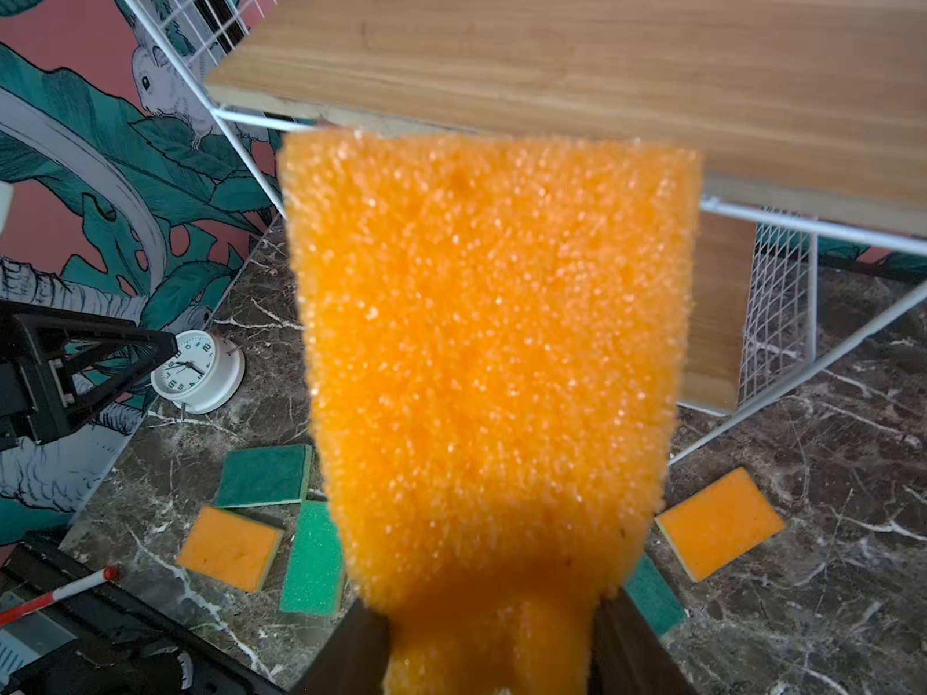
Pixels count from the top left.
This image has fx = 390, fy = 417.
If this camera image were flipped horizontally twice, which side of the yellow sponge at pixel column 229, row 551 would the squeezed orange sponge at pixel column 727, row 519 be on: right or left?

right

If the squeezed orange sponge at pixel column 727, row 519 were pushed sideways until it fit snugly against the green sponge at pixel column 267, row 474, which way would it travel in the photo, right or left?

left

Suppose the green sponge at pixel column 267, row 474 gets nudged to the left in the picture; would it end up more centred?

no

